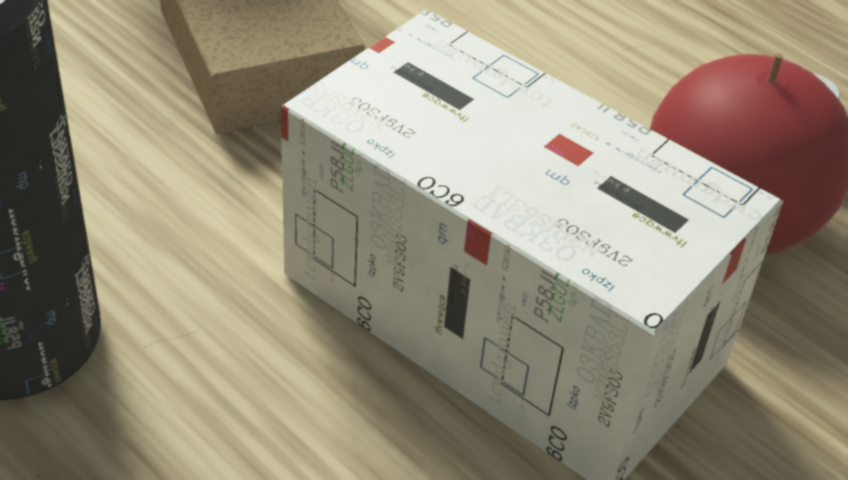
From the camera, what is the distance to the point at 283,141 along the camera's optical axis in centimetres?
39.8

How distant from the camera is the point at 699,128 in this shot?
0.423m

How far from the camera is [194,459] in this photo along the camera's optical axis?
38.7 centimetres

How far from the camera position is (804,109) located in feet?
1.376

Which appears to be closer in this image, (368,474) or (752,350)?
(368,474)

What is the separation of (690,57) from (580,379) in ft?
0.698

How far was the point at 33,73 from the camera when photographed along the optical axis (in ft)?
1.072

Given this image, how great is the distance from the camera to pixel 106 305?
426mm

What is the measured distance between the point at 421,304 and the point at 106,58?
19.0 centimetres

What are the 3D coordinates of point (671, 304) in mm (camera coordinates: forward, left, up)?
(342, -63, -16)

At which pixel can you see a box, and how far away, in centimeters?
[520, 240], 35.5 centimeters

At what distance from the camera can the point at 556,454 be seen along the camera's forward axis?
1.287 ft

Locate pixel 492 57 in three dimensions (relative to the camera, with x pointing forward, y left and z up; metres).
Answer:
(0.410, -0.021, 0.056)

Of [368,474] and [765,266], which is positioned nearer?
[368,474]

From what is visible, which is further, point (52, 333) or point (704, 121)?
point (704, 121)

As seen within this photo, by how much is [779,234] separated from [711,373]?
0.169 feet

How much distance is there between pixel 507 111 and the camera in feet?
1.287

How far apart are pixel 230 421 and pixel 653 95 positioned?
21.8cm
